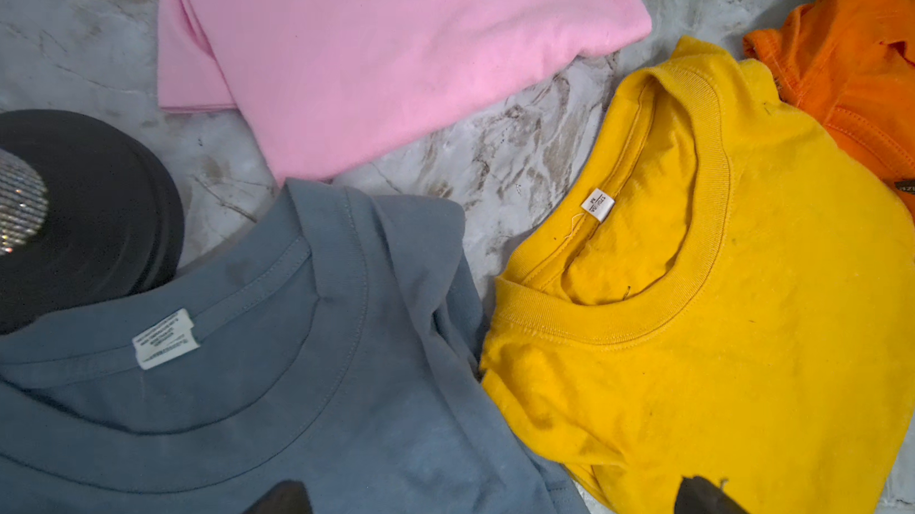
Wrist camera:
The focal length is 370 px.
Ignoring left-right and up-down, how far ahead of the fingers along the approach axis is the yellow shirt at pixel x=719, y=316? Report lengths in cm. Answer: Roughly 12.0 cm
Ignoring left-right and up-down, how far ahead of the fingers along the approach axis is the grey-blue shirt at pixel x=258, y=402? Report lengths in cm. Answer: Roughly 7.3 cm
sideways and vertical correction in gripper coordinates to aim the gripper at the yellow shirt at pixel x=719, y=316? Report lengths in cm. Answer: 12.8 cm right / 2.4 cm down
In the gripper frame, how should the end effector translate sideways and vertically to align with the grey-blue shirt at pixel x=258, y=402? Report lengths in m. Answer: 0.114 m left / 0.040 m down
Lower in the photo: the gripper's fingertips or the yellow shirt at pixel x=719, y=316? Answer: The gripper's fingertips
